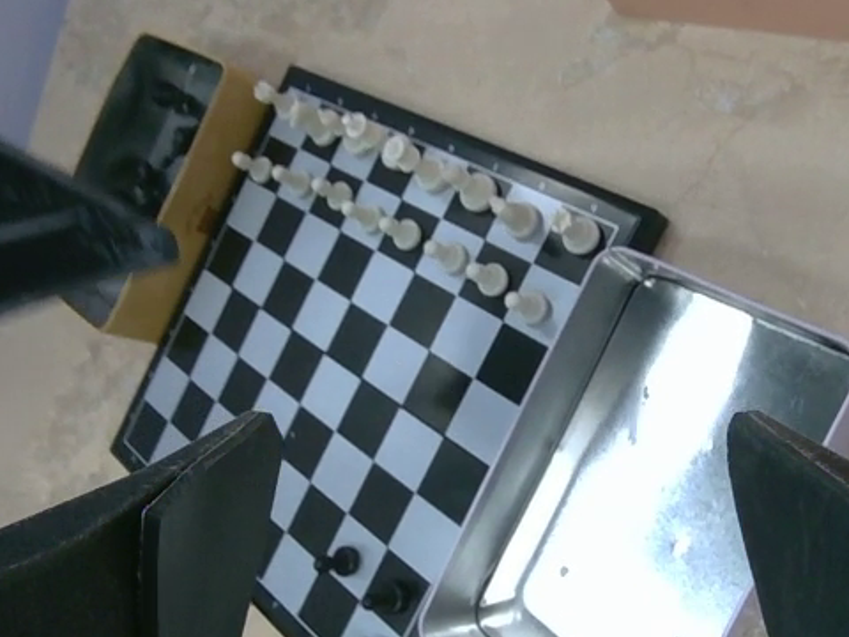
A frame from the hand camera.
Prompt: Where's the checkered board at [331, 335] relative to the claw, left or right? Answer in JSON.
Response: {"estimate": "left"}

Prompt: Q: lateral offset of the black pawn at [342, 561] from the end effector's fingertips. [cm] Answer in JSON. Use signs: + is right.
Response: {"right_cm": -8.4}

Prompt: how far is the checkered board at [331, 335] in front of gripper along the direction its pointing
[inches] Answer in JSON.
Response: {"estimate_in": 7.6}

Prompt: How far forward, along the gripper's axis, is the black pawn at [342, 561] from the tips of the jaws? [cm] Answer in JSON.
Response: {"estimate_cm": 7.8}

